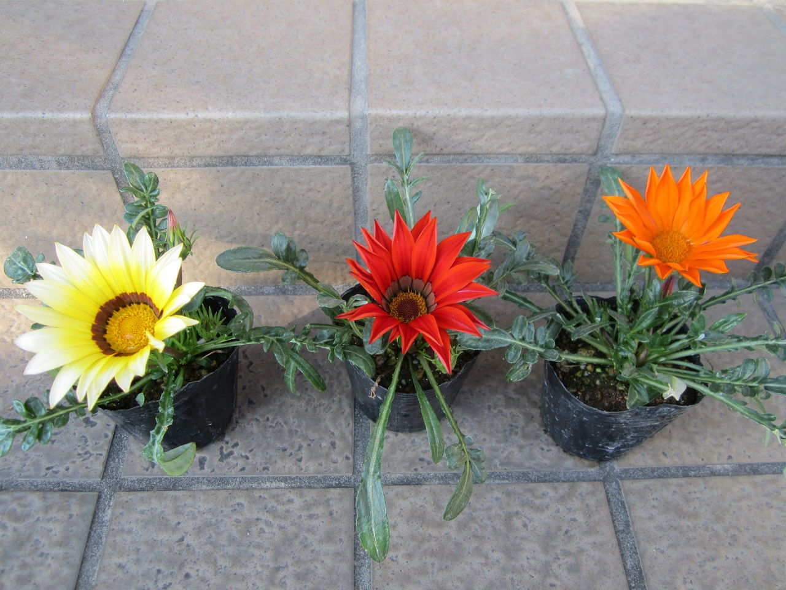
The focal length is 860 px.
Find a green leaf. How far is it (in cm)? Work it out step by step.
Position in the image: (373, 485)
Edge pixels: (369, 555), (401, 354)
Span in pixels = √((401 − 369)² + (555 − 354)²) = 204 px
Physical span ≈ 10.2 cm
Distance from the camera = focal length × physical span / span in pixels = 860 × 10.2 / 204 = 43.0 cm
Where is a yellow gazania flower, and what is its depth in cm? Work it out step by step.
Position in the image: (103, 313)
Edge pixels: (35, 373), (178, 246)
Span in pixels = √((178 − 35)² + (373 − 246)²) = 191 px
Physical span ≈ 8.8 cm
Distance from the camera = focal length × physical span / span in pixels = 860 × 8.8 / 191 = 39.6 cm
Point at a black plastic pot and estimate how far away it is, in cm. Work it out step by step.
Position in the image: (600, 424)
Edge pixels: (541, 416), (698, 402)
Span in pixels = √((698 − 541)² + (416 − 402)²) = 158 px
Physical span ≈ 9.1 cm
Distance from the camera = focal length × physical span / span in pixels = 860 × 9.1 / 158 = 49.5 cm
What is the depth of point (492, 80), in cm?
50.4
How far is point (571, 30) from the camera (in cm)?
54.4
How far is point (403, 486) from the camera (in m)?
0.51
